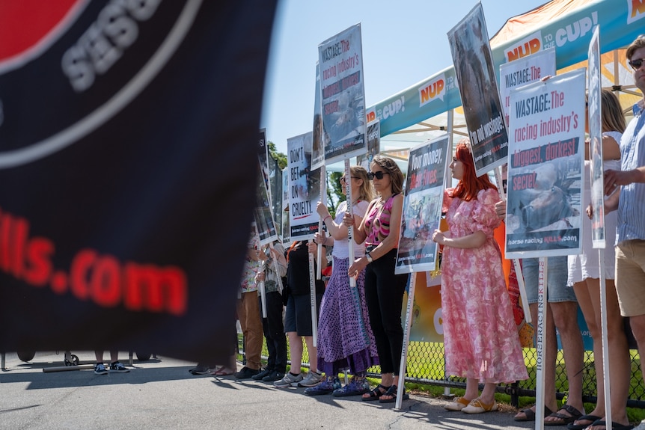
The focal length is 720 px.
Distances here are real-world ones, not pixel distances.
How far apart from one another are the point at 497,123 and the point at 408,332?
183cm

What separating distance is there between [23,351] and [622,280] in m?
3.79

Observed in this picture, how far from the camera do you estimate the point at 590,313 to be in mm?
4844

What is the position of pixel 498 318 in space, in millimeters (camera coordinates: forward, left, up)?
(5641, -1390, -815)

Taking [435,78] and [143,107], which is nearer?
[143,107]

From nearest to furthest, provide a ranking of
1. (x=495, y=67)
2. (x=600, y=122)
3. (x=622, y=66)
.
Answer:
(x=600, y=122)
(x=495, y=67)
(x=622, y=66)

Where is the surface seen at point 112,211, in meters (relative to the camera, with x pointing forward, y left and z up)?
(1.23, 0.36, 0.01)

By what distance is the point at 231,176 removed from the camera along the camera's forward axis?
1.23 metres

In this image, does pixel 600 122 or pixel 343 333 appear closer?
pixel 600 122

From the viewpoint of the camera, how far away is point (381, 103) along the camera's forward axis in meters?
8.79

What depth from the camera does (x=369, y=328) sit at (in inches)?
285

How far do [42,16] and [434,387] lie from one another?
6.87m

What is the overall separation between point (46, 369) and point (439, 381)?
752 cm

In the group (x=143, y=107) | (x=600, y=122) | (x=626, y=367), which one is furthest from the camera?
(x=626, y=367)

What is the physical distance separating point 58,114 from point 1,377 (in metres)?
11.3

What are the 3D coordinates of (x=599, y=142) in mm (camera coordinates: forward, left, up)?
(3795, -1471, 385)

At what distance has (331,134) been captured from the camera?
711 cm

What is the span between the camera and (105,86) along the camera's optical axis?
1208 mm

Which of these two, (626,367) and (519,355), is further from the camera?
(519,355)

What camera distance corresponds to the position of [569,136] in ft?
13.9

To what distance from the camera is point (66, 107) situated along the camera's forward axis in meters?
1.22

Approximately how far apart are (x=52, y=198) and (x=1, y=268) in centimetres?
14

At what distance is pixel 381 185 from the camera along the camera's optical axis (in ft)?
22.2
